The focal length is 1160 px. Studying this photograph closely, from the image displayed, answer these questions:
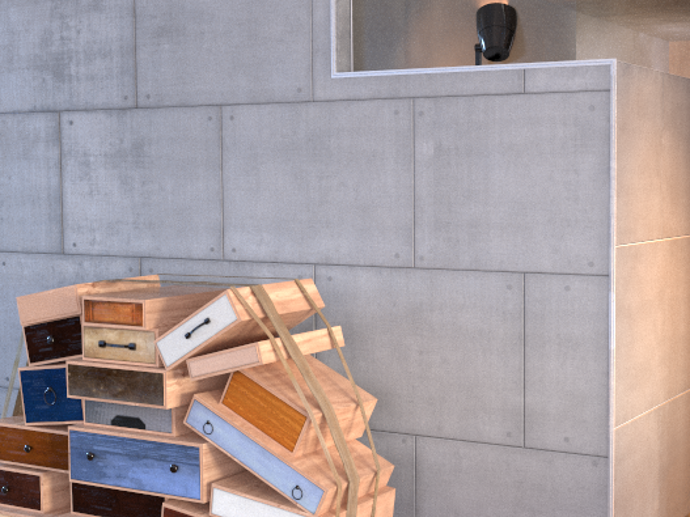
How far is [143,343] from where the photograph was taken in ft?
15.1

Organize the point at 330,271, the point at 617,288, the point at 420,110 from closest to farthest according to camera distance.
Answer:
the point at 617,288 < the point at 420,110 < the point at 330,271

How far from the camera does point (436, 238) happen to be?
4704 mm

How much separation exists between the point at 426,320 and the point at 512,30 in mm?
1217

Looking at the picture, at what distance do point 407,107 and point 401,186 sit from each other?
1.06 ft

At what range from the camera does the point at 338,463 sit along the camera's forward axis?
440cm

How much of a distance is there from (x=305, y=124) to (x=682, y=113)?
5.37 ft

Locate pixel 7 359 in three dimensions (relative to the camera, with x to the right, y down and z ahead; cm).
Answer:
(-170, 51, 618)

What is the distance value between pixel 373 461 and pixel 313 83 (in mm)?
1625

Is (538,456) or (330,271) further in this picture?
(330,271)

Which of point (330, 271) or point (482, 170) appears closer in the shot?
point (482, 170)

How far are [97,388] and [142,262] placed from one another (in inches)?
40.5

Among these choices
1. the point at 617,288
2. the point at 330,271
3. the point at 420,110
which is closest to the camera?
the point at 617,288

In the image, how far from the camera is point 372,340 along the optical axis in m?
4.91

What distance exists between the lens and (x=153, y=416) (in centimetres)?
468

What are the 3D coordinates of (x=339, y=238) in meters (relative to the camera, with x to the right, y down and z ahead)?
(-0.02, -0.08, 4.97)

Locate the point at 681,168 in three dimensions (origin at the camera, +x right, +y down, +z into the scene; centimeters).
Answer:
(146, -40, 492)

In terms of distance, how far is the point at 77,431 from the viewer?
4852 mm

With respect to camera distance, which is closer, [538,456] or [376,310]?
[538,456]

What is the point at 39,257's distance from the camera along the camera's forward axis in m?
6.00

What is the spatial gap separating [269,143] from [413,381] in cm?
123

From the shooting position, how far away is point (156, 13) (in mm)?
5469

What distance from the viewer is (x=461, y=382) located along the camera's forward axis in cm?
468
